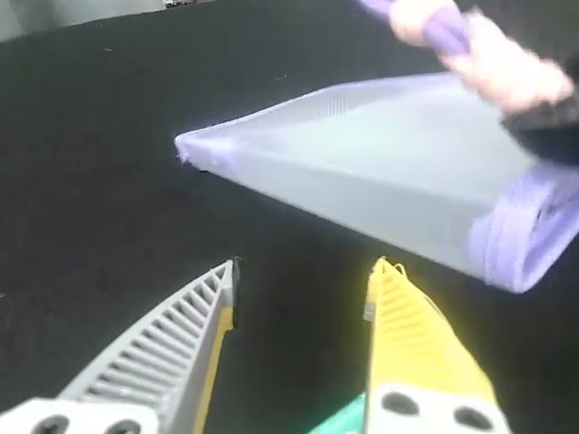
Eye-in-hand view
Find which of the surface at (x=237, y=76) and the surface at (x=433, y=287) lies farther from the camera. Answer: The surface at (x=237, y=76)
Which object lies further away from the lens, the surface at (x=30, y=416) or the surface at (x=253, y=317)? Answer: The surface at (x=253, y=317)
Let me know the depth of the surface at (x=242, y=110). Answer: 337 mm
depth of the surface at (x=194, y=119) Answer: 325 mm
Along the viewing direction, how far away is the surface at (x=548, y=314)? Answer: 266 mm
Length of the straight line joining the surface at (x=253, y=317) and the surface at (x=237, y=76)? Answer: 218 mm
